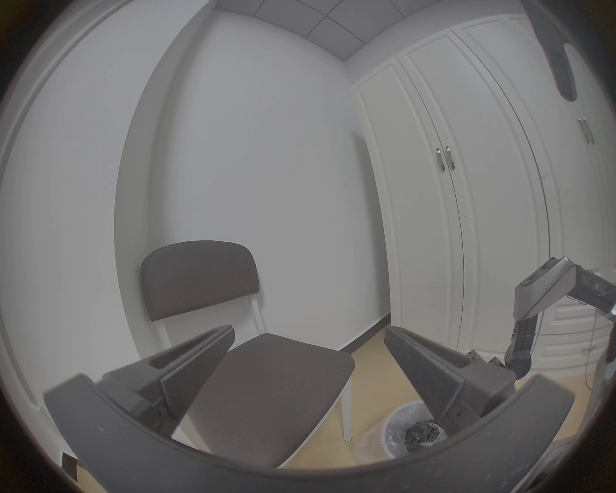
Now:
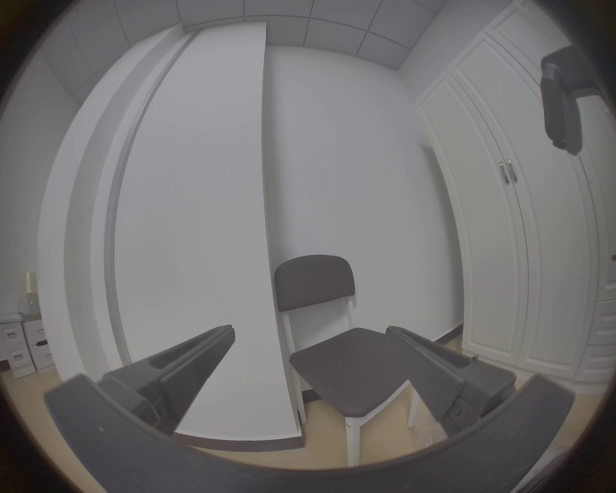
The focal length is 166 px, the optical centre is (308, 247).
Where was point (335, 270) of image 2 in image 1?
[229, 261]
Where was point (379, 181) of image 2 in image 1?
[298, 159]
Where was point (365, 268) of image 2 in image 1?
[273, 259]
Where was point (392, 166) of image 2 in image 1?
[315, 146]
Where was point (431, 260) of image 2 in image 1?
[352, 250]
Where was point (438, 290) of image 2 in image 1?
[361, 282]
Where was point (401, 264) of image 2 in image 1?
[319, 255]
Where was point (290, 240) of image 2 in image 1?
[172, 223]
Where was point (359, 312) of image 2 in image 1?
[268, 314]
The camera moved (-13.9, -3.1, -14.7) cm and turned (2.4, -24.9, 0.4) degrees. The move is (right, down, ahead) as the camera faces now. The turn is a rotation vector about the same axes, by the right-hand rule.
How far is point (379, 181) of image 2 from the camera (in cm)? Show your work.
In image 1: (298, 159)
Lens distortion: too large to triangulate
Depth by eye: about 93.5 cm
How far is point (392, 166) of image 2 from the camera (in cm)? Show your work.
In image 1: (315, 146)
Lens distortion: too large to triangulate
Depth by eye: about 97.6 cm
